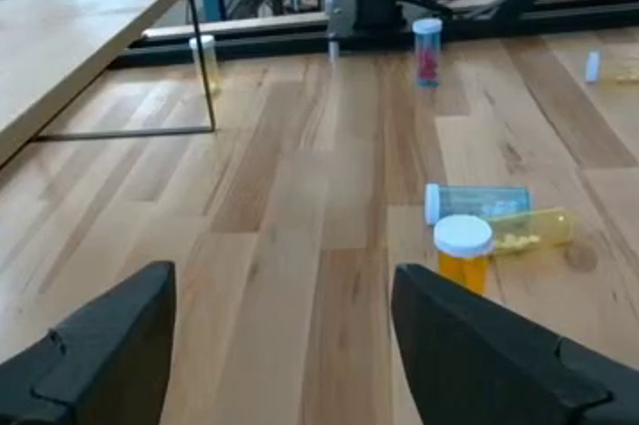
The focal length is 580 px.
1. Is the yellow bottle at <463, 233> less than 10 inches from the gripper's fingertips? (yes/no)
Yes
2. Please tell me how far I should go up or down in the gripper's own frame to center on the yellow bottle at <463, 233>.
Down: 2.2 inches
